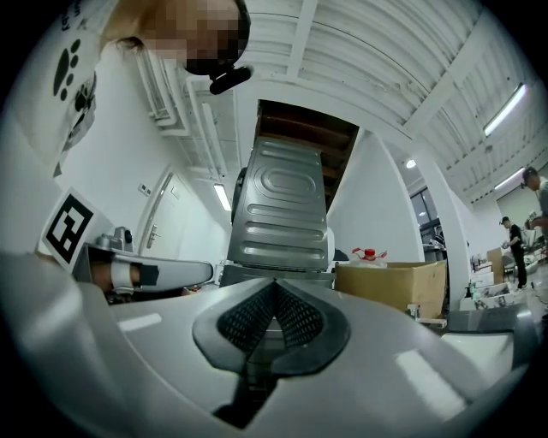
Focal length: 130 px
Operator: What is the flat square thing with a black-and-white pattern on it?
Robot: A fiducial marker
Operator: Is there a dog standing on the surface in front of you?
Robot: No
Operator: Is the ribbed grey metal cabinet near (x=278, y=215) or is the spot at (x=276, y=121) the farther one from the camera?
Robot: spot at (x=276, y=121)
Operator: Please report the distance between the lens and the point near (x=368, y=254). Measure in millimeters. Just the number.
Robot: 664
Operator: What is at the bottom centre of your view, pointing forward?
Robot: A dark gripper with textured fingers
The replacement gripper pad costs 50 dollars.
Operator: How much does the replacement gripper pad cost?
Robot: 50 dollars
